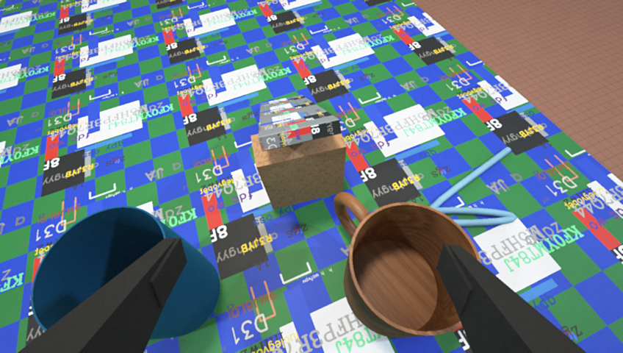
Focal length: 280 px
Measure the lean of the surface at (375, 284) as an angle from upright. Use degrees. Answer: 90°
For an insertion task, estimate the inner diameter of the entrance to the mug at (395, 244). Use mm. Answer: 74 mm
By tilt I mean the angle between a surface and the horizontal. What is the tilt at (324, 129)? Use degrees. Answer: 53°
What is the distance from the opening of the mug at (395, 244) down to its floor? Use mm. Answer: 74 mm
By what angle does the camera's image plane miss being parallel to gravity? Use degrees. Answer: 59°
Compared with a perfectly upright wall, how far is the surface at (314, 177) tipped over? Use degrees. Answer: 0°
